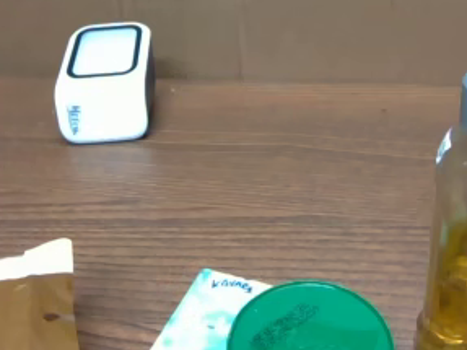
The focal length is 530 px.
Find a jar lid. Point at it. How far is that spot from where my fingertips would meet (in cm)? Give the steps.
Where the fingertips would meet: pixel (254, 294), depth ≈ 9.5 cm
Jar lid: pixel (309, 337), depth ≈ 20.9 cm
Forward = object depth − fingertip depth = 20.9 − 9.5 = 11.4 cm
Right of the fingertips ≈ 2.2 cm
Down from the fingertips ≈ 5.9 cm
Straight-line distance = √(forward² + right² + down²) = √(11.4² + 2.2² + 5.9²) = 13.0 cm
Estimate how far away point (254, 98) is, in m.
0.60
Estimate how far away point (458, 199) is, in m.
0.24
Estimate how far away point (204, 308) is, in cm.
29.9
